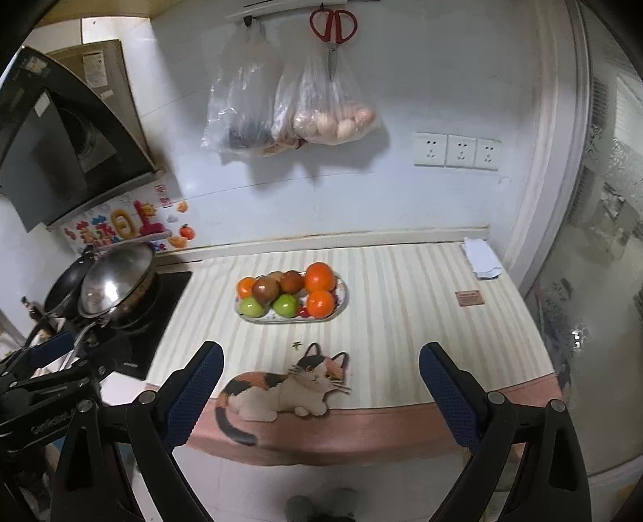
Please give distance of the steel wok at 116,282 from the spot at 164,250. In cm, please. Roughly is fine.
31

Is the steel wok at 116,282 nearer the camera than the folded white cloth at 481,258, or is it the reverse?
steel wok

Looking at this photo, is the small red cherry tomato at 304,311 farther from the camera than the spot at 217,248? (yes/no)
No.

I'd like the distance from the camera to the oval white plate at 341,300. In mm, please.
575

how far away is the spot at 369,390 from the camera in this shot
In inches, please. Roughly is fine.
17

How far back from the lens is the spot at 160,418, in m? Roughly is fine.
0.06

